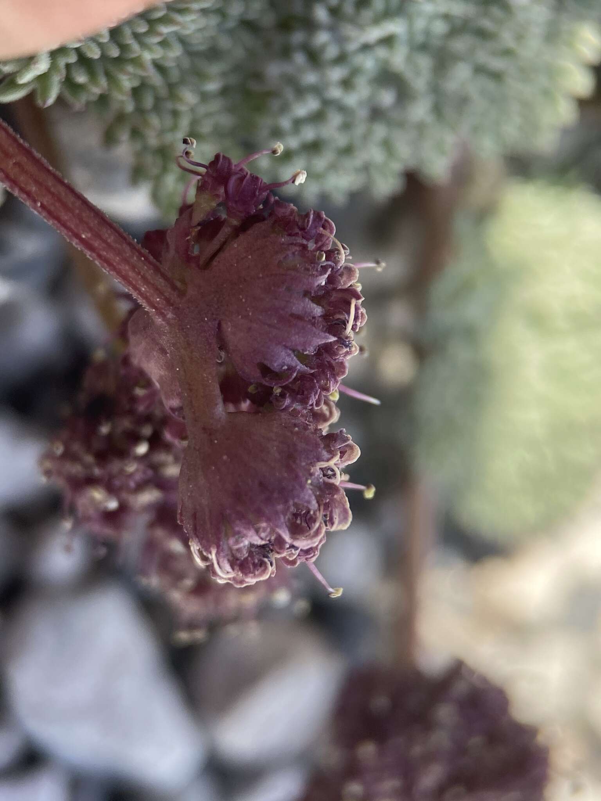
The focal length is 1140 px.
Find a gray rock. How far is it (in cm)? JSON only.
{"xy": [100, 690], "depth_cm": 6.7}
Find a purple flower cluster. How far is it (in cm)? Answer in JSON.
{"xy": [226, 386], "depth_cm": 4.7}
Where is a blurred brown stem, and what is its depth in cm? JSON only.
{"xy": [416, 486], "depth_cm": 8.6}
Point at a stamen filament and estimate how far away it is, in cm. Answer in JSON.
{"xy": [260, 153], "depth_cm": 4.8}
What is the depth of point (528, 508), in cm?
8.4
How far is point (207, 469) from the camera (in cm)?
4.4
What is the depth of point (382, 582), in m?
0.09
